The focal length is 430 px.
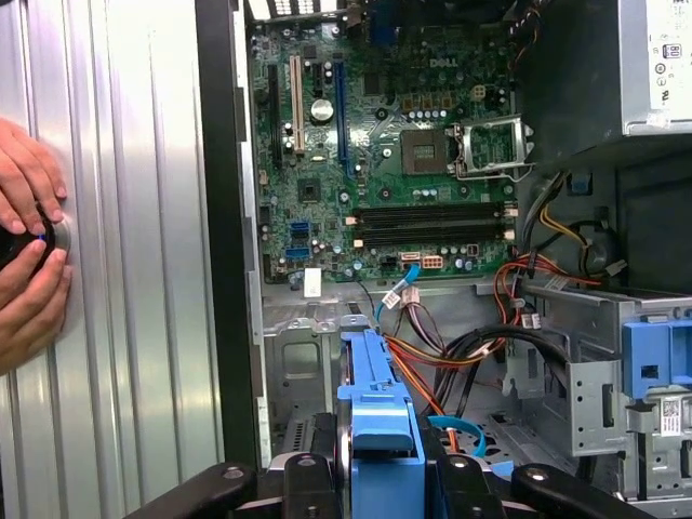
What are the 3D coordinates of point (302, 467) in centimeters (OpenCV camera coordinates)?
(-1.1, 5.0, 10.5)

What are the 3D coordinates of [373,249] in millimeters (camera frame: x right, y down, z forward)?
(25, -15, 397)

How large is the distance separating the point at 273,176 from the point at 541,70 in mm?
253

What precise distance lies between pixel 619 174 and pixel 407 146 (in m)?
0.215

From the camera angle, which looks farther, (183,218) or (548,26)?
(183,218)

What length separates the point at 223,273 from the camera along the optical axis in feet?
0.813

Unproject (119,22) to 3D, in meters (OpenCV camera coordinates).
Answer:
(-0.219, -0.235, 0.408)

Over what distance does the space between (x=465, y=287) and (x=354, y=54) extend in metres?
0.247

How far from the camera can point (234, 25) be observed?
0.813 ft

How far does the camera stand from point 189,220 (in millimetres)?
419

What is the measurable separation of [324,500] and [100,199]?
0.416 metres

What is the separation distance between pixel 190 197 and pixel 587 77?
35.1 cm

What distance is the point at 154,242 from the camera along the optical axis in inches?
16.47

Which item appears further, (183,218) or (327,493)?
(183,218)

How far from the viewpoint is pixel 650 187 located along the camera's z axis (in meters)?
0.377

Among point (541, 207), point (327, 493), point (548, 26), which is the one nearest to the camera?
point (327, 493)

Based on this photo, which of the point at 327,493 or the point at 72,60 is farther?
the point at 72,60

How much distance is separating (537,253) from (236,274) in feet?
0.889

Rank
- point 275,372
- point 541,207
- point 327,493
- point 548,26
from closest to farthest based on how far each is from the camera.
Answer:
point 327,493 → point 548,26 → point 541,207 → point 275,372

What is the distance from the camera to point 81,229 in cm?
41.5

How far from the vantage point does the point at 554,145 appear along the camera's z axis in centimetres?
35.0

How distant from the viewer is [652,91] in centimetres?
26.8

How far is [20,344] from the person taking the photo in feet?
1.270
